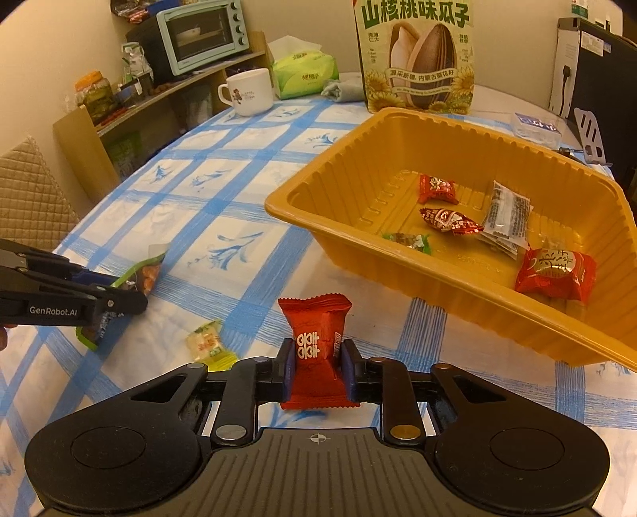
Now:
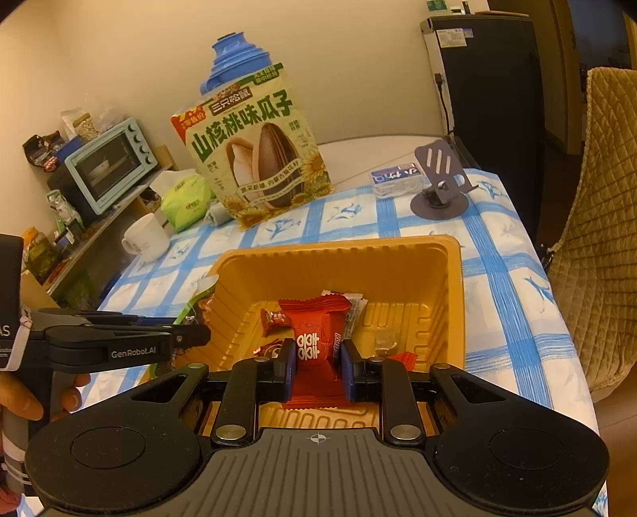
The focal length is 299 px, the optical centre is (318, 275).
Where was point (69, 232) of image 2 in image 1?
[138, 82]
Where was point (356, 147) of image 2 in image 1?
[484, 92]
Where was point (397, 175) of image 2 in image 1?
[540, 125]
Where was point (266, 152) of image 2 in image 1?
[429, 49]
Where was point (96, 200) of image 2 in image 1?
[178, 60]
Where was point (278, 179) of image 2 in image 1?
[429, 79]
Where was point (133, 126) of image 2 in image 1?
[236, 4]
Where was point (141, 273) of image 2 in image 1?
[230, 123]
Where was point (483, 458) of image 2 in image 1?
on the gripper
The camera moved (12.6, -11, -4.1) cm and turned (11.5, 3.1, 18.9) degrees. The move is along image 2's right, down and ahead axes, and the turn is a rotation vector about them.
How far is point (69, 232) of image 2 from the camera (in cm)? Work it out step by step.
Match in image 1: (138, 82)
Lens distortion: too large to triangulate
Depth ≈ 84.4 cm
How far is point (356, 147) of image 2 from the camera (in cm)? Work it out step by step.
Match in image 1: (484, 92)
Lens distortion: too large to triangulate
Depth ≈ 67.0 cm
